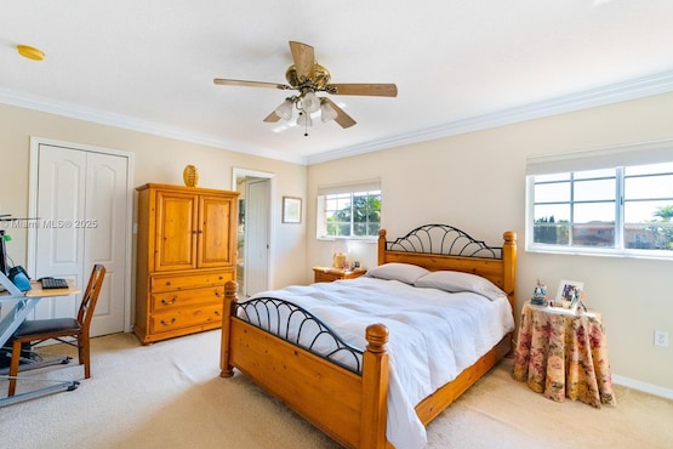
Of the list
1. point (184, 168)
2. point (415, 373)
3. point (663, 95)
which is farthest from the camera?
point (184, 168)

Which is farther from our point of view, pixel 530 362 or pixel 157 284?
pixel 157 284

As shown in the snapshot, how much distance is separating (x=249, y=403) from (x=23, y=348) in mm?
2289

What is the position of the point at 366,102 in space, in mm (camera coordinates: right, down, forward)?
(290, -1177, 3020)

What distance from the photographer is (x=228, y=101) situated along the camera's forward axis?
3.02 m

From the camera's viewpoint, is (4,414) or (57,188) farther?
(57,188)

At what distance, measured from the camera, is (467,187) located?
3539mm

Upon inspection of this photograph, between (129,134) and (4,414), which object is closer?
(4,414)

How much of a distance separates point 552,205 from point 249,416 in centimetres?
324

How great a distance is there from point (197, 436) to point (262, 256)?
11.1 feet

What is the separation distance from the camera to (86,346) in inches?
98.2

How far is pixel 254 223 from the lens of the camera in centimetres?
542

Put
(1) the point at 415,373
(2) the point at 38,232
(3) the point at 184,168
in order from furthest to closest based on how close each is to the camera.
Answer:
(3) the point at 184,168 → (2) the point at 38,232 → (1) the point at 415,373

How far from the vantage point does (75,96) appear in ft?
9.77

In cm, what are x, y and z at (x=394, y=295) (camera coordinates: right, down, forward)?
(52, 64, 283)

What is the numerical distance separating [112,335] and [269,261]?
2208 mm

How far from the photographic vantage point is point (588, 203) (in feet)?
9.61

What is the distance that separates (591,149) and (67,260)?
5.23 m

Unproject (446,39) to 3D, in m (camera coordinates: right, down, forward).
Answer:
(0.71, -1.19, 2.02)

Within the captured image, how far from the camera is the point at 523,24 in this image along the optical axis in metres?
1.88

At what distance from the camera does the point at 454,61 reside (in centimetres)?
229

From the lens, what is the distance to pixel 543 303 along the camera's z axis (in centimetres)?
270

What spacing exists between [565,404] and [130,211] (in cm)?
460
